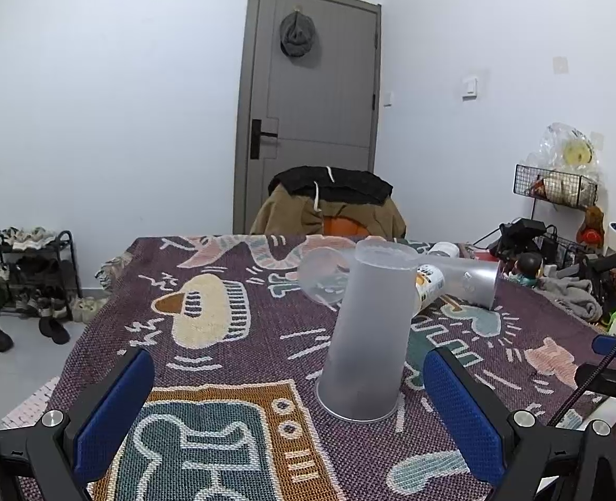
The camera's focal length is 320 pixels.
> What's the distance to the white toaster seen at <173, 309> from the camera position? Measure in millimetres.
not in this picture
